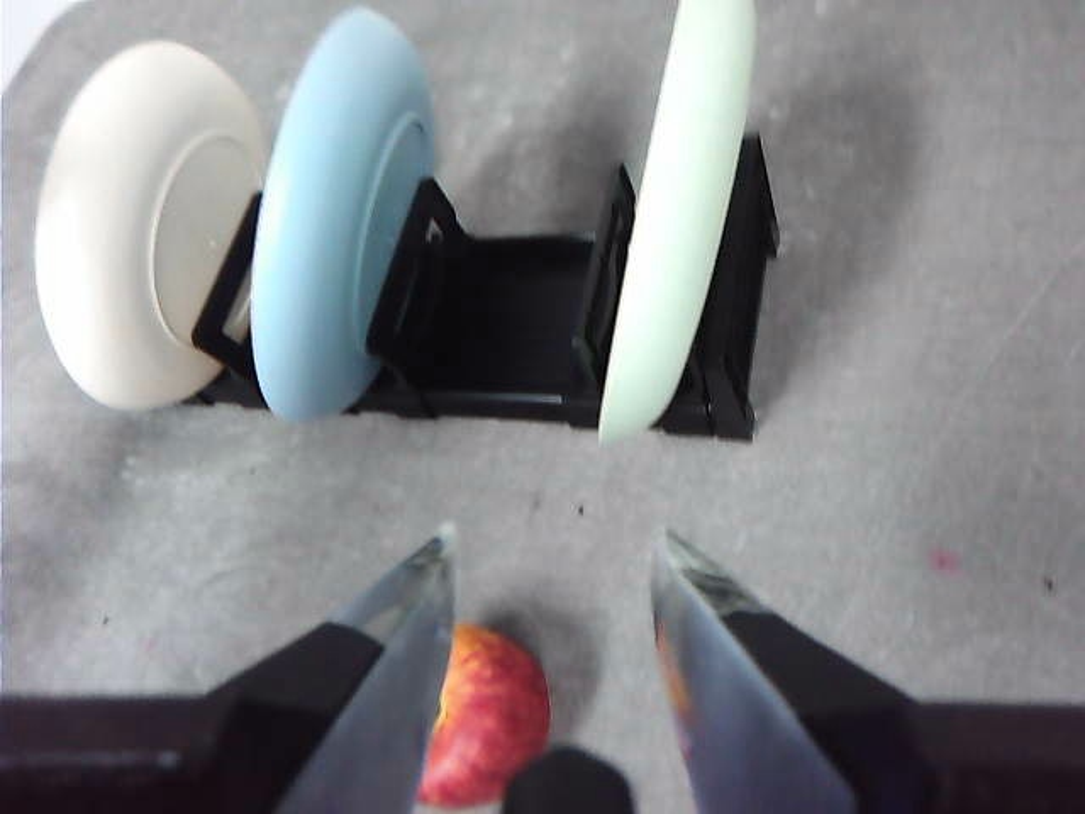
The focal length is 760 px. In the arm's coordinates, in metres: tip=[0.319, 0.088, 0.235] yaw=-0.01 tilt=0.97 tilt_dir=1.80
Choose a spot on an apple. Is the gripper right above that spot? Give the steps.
Apple: pixel (484, 713)
Where the gripper would land: (727, 741)
Gap right in the picture ≈ -0.082 m
Gap up in the picture ≈ 0.004 m
Picture right, in the arm's axes = (cos(yaw), sin(yaw)) = (cos(-0.01), sin(-0.01)) = (1.000, -0.010)
Picture up, in the arm's axes = (-sin(yaw), cos(yaw)) = (0.010, 1.000)
Move = gap right × picture right + gap up × picture up = -0.082 × (1.000, -0.010) + 0.004 × (0.010, 1.000) = (-0.082, 0.005) m
New position = tip + move = (0.319, 0.088) + (-0.082, 0.005) = (0.237, 0.093) m
Distance to move = √((-0.082)² + 0.005²) = 0.082 m
Lined up (within 0.02 m)? 0.082 ≥ 0.02, so no
